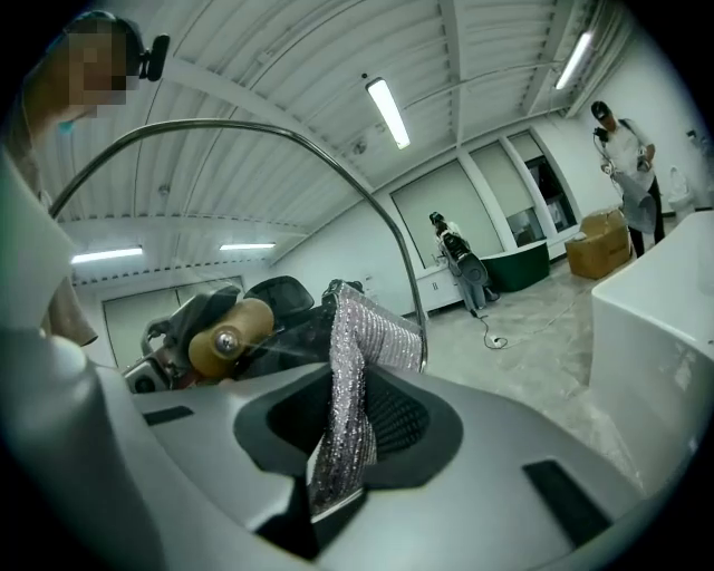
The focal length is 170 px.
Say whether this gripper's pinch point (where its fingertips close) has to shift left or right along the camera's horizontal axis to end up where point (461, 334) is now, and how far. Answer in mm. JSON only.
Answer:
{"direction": "right", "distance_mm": 1259}

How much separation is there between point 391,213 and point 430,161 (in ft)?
4.426

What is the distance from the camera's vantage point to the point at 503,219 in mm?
2330

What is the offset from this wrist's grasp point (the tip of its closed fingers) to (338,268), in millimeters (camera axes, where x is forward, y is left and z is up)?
(3852, 389, 358)

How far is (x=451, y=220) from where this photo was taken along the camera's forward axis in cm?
286.3

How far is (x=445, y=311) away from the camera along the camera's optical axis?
2680 millimetres

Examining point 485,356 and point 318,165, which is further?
point 318,165

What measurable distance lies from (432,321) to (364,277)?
1731 mm

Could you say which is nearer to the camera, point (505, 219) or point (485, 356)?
point (485, 356)

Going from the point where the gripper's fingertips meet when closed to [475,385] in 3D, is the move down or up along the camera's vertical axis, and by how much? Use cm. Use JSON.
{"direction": "down", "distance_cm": 70.6}

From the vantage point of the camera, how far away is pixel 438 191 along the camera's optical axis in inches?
112.87

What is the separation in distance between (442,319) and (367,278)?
1783 millimetres

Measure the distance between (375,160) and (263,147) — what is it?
1813mm

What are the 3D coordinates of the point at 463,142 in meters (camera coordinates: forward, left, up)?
(2.321, -2.056, 2.642)

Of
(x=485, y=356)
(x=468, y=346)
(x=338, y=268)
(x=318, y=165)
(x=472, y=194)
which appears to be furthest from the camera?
(x=338, y=268)

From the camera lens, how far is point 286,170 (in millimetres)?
2015

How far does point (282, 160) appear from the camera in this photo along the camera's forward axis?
1.810 meters

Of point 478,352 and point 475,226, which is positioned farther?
point 475,226

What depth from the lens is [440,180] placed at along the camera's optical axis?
281.9 cm

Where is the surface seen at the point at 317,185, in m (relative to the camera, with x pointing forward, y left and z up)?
(2.664, 0.658, 1.660)

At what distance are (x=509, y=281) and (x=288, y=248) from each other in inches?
194.15

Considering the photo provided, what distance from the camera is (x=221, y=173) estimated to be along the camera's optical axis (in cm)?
150.0

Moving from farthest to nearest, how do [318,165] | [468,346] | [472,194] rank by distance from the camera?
[472,194], [318,165], [468,346]

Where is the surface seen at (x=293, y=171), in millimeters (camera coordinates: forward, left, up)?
(2103, 885, 1589)

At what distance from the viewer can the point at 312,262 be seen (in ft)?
14.026

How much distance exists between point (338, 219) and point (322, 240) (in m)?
0.655

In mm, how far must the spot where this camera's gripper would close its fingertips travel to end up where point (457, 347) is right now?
1907
